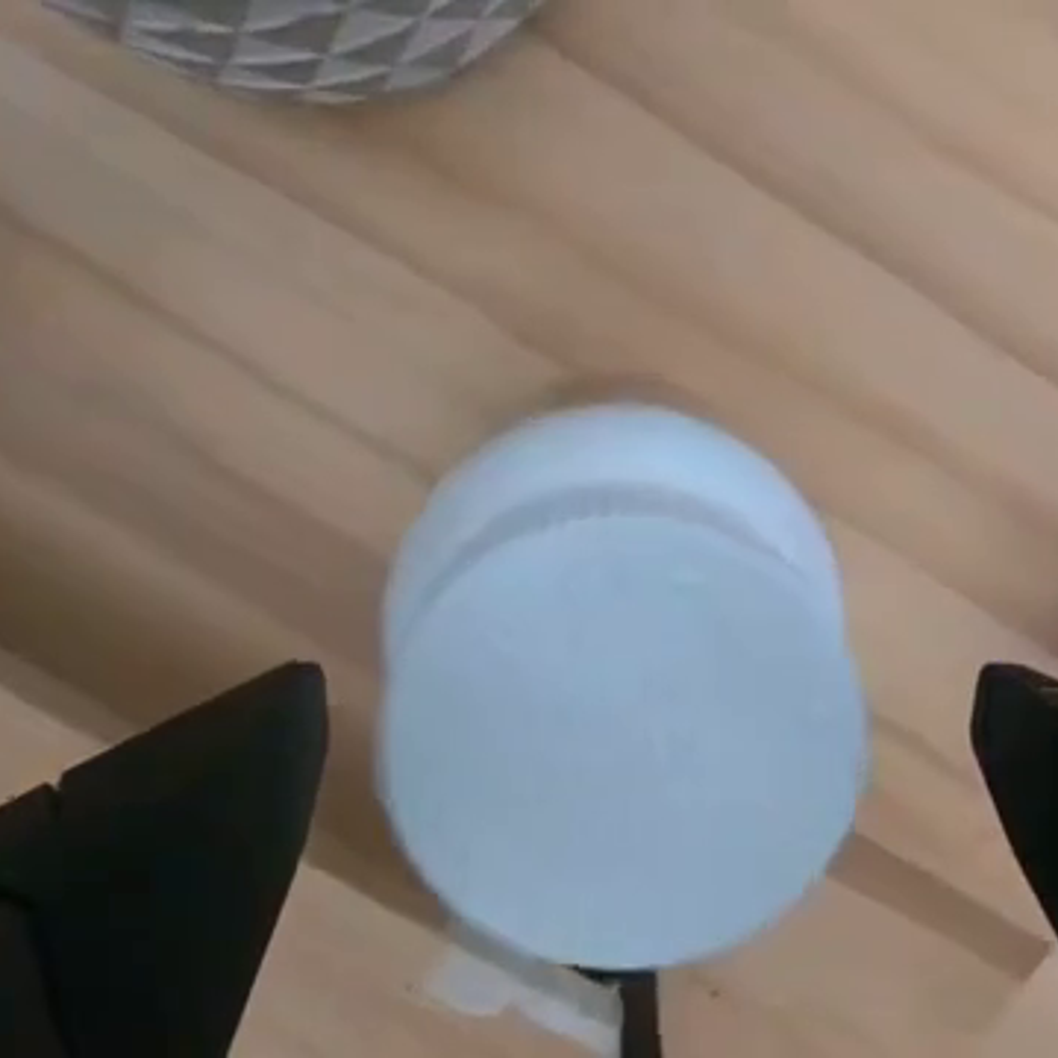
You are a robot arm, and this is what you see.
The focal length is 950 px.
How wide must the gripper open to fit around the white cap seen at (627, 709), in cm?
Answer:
My estimate is 5.0 centimetres.
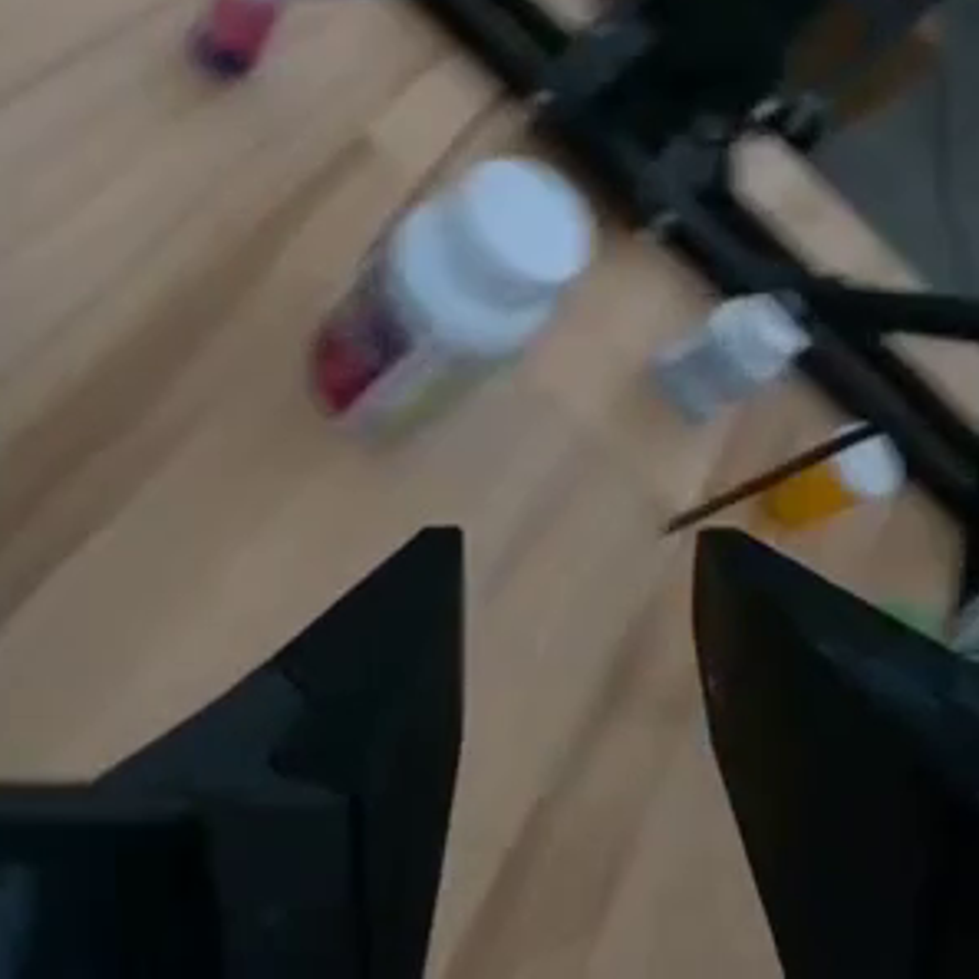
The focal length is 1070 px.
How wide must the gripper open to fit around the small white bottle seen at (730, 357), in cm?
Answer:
My estimate is 4.9 centimetres.
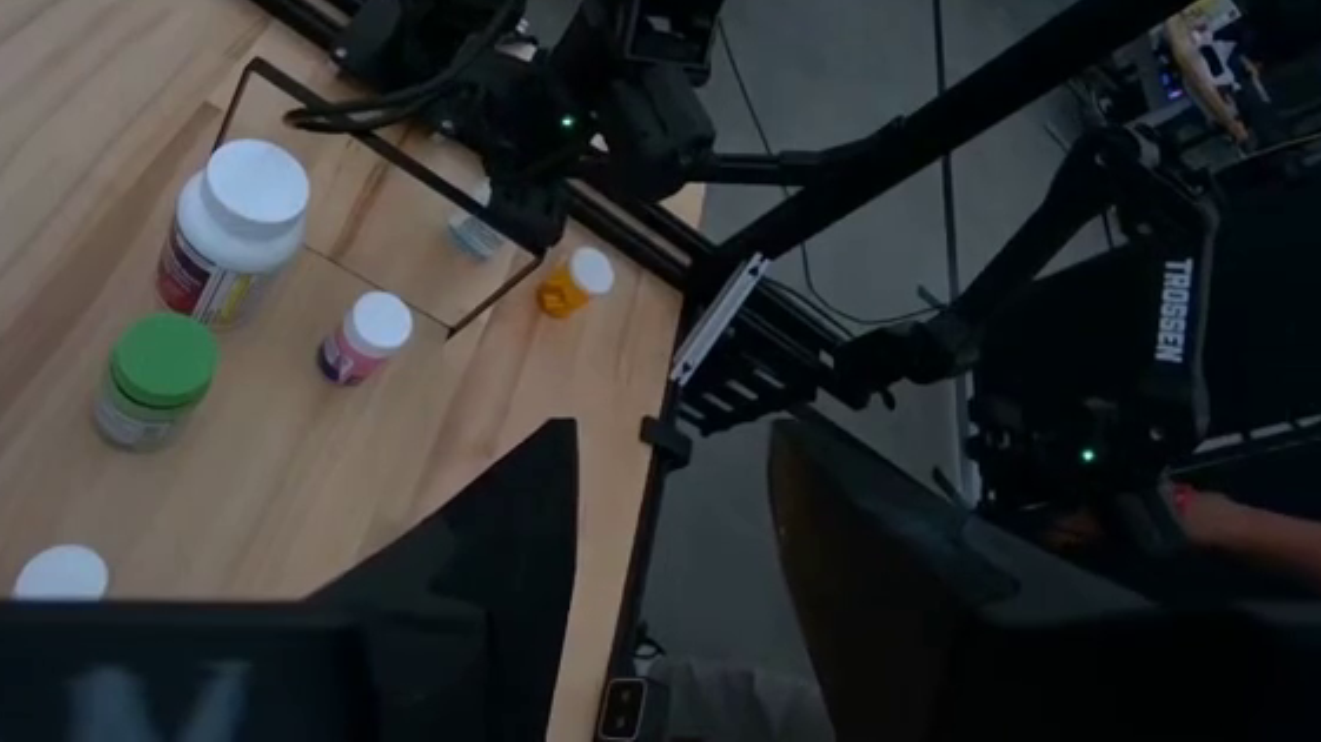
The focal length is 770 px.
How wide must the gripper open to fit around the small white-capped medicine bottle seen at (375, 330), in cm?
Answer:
My estimate is 3.6 centimetres.
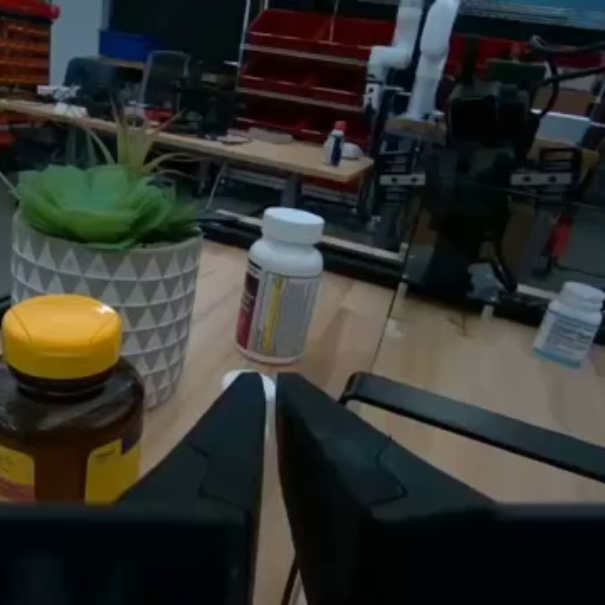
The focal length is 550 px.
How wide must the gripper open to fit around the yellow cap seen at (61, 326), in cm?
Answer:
My estimate is 4.4 centimetres.
